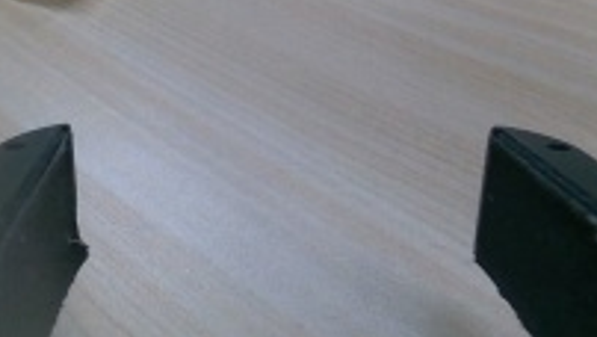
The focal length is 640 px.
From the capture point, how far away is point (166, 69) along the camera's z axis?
6.85 inches

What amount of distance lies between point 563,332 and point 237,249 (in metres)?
0.075

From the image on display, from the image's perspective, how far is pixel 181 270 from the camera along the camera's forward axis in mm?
143

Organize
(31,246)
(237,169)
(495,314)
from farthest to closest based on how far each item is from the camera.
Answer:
(237,169)
(495,314)
(31,246)

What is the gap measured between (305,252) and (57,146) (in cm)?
6.8

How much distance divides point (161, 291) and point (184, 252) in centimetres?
1.0

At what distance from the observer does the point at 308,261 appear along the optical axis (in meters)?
0.142

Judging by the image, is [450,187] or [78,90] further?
[78,90]

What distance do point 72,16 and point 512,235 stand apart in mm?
147

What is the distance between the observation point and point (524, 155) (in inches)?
3.67

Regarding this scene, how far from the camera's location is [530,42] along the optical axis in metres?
0.167

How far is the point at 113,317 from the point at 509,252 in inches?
3.32

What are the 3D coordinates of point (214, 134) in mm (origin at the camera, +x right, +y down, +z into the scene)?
(-22, -9, 161)

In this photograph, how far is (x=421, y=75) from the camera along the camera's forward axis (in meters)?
0.165

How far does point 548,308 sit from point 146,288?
85mm

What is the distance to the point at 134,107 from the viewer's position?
0.552 ft

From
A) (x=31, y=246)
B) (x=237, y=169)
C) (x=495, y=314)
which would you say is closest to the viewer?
(x=31, y=246)

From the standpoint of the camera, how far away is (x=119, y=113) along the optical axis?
0.549 feet

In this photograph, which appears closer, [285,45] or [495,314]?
[495,314]

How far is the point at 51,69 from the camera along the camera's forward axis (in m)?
0.178

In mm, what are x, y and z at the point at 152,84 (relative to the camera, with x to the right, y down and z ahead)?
(-40, -23, 172)

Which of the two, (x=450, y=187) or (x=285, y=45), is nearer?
(x=450, y=187)

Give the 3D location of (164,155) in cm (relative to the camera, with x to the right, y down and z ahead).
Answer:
(-3.4, -0.3, 16.0)
